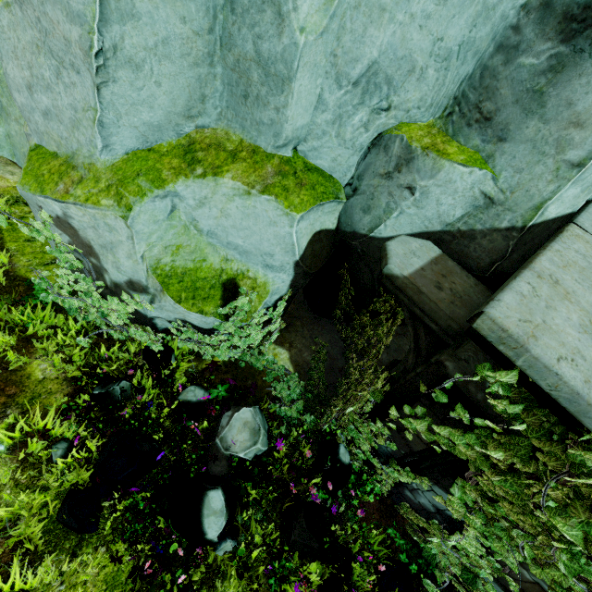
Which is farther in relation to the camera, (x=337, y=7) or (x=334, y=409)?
(x=334, y=409)

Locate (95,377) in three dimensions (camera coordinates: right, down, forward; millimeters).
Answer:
(-2899, 1185, 4285)

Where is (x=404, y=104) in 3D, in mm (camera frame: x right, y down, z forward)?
(1337, -2349, 3641)

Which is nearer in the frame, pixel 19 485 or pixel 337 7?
pixel 337 7

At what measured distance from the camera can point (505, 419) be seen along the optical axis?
2281 millimetres

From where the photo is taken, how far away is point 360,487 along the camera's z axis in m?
4.42

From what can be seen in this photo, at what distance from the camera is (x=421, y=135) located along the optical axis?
362 cm

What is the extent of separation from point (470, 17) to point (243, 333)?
15.4ft

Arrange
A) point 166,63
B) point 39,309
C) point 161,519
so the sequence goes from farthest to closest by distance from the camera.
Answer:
point 39,309 > point 161,519 > point 166,63

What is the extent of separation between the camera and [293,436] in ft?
16.0

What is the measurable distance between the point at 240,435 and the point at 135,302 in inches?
89.0

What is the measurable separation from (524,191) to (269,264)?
3314 mm

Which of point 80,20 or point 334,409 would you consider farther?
point 334,409

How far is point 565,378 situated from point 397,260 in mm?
1650

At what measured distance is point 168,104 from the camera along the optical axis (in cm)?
358

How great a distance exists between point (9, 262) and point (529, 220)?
739cm

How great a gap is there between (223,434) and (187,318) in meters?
1.75

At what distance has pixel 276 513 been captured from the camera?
3.78m

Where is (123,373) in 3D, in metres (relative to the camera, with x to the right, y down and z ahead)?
(-2.61, 1.17, 4.48)

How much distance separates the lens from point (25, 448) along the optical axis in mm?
3557

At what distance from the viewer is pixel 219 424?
430 centimetres

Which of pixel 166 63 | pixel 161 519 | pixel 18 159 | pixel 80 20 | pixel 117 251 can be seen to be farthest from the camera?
pixel 18 159

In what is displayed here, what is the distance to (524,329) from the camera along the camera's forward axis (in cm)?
202
